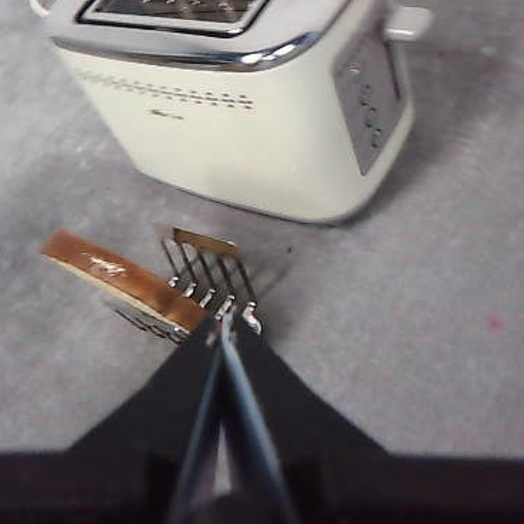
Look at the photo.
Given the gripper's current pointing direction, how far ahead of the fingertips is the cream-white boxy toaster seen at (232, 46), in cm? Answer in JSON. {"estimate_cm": 29.0}
